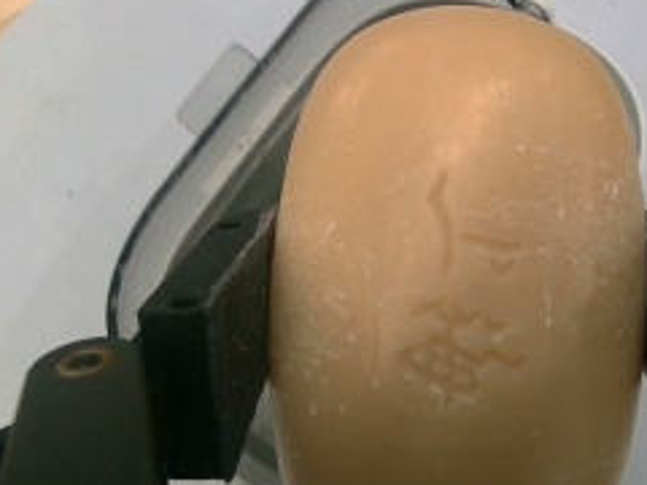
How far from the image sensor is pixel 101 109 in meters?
0.205

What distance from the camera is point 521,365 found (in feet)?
0.254

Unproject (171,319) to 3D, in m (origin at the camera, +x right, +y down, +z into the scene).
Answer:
(-0.018, 0.010, 0.075)

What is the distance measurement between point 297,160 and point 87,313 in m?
0.120

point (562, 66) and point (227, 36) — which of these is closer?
point (562, 66)

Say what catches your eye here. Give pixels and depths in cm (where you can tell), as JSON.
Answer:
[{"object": "soap bar", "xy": [462, 305], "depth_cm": 7.8}, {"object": "dish", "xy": [235, 144]}]

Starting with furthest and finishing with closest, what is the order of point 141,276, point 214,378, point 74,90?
1. point 74,90
2. point 141,276
3. point 214,378

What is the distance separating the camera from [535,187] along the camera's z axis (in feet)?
0.266

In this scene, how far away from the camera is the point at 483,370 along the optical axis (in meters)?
0.078

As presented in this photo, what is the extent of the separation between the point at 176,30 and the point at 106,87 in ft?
0.098

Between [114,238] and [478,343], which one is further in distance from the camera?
[114,238]

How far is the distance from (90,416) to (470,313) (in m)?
0.047

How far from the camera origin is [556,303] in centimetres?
7.9

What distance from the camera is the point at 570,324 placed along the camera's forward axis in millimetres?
79

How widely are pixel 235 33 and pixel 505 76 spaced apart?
0.451 feet

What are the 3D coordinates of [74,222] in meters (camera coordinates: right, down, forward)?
(-0.077, -0.006, 0.197)

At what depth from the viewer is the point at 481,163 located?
0.081m

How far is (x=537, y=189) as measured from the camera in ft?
0.265
